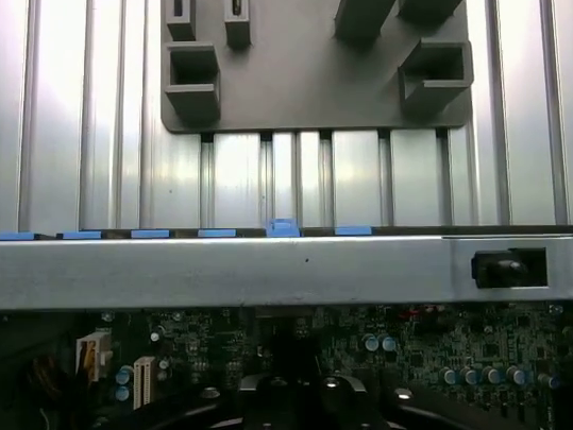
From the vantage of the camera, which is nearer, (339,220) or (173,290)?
(173,290)

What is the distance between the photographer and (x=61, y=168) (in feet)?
0.890

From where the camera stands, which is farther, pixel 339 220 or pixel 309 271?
pixel 339 220

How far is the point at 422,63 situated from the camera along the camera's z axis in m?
0.267

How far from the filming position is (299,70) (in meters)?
0.286

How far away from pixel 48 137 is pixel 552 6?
36.3 cm

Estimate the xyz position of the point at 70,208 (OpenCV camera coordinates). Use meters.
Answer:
(-0.142, -0.004, 0.269)

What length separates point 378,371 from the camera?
0.248 meters

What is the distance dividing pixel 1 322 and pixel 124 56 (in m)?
0.193

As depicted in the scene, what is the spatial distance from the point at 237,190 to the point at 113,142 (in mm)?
90

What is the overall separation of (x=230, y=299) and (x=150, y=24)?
10.03 inches

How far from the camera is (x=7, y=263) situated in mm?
100

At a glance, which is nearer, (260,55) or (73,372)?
(73,372)

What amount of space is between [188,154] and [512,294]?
8.65 inches

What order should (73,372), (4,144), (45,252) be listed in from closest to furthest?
(45,252) < (73,372) < (4,144)

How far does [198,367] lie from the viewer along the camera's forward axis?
9.55 inches

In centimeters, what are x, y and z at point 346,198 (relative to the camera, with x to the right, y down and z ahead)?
(3.9, -1.1, 28.1)

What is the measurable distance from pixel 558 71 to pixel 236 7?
0.227 m

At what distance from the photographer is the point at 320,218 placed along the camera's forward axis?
278 mm

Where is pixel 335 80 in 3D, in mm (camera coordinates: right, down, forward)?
(33, -91, 287)

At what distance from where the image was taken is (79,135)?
27.4 centimetres

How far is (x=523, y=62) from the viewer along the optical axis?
30.0 cm

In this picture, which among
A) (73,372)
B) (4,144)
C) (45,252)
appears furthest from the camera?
(4,144)
